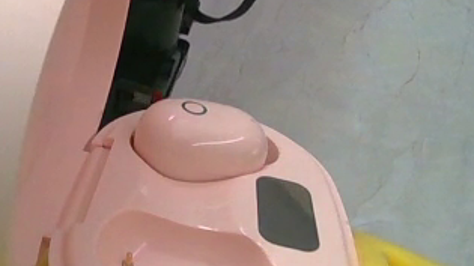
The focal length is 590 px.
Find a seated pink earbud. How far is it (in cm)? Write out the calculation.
Location: (191, 140)
Endpoints: (134, 140), (267, 140)
Size in pixels = 267 - 134 = 133 px
Actual size: about 2.0 cm
Depth = focal length * actual size / size in pixels = 590 * 2.0 / 133 = 8.9 cm
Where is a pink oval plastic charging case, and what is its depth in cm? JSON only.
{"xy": [202, 259], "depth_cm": 7.3}
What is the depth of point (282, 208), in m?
0.081
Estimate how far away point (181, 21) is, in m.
0.340
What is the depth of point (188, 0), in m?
0.313
